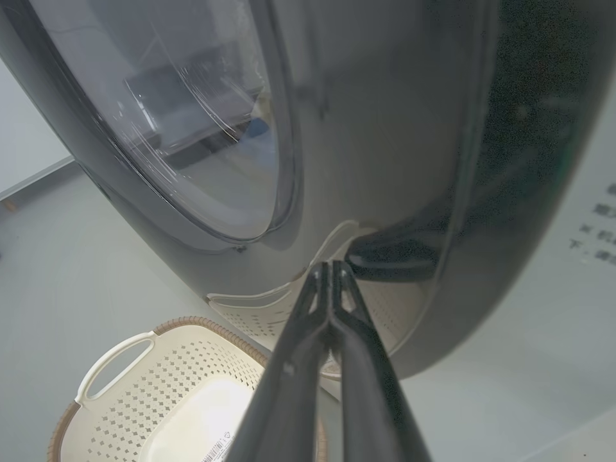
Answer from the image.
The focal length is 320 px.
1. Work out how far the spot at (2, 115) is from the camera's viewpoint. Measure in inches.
Maybe 35.3 in.
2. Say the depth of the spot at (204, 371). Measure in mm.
439 mm from the camera.
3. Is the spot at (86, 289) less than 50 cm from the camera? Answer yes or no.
no
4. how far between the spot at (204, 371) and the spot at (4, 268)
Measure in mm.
It's about 587 mm.
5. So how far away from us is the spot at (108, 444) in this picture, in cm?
Close to 42.7 cm.
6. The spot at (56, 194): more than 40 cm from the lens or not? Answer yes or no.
yes
